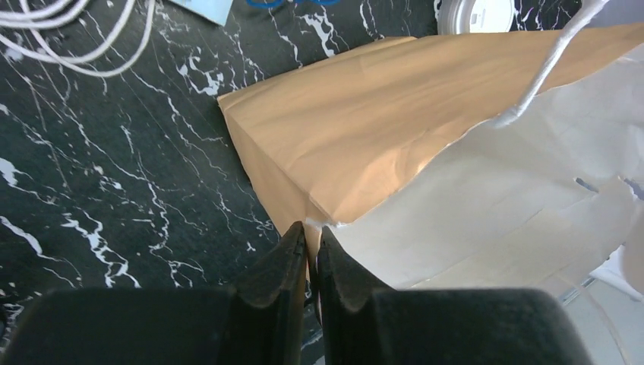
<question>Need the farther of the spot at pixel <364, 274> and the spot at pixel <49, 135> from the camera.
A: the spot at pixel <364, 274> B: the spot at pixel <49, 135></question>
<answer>B: the spot at pixel <49, 135></answer>
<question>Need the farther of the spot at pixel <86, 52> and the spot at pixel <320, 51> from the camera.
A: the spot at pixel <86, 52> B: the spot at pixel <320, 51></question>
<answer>B: the spot at pixel <320, 51></answer>
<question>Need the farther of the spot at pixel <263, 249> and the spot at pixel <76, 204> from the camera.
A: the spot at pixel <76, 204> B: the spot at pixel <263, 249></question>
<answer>B: the spot at pixel <263, 249></answer>
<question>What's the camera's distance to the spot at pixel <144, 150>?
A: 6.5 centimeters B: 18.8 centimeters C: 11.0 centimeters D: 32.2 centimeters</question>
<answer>D: 32.2 centimeters</answer>
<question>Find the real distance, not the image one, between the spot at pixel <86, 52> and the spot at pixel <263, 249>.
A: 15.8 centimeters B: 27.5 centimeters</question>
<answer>B: 27.5 centimeters</answer>
